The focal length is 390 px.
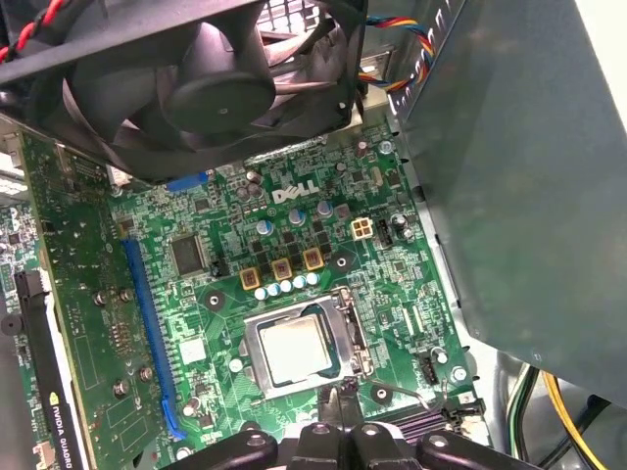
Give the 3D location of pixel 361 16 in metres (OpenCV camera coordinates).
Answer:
(0.013, -0.060, 0.103)

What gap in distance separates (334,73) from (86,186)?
5.37 inches

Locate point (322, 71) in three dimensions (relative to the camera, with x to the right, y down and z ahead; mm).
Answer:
(4, -65, 150)

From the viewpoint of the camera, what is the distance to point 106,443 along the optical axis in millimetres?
152

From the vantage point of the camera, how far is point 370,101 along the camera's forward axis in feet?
0.652

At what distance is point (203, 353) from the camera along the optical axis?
218 mm

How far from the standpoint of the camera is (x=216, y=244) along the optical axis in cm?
22.3

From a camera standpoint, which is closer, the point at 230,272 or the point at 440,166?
the point at 440,166

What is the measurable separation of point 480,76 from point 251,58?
75mm

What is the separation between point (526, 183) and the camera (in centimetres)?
12.0

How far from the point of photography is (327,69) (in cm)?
14.7

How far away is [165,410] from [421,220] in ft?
0.573

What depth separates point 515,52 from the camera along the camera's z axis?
106 millimetres

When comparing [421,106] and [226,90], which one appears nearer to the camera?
[226,90]

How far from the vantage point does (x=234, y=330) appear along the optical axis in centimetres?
21.9

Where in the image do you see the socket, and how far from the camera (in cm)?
[345,338], 21.1 cm

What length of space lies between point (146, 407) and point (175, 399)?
0.026 metres

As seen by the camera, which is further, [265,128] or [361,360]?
[361,360]
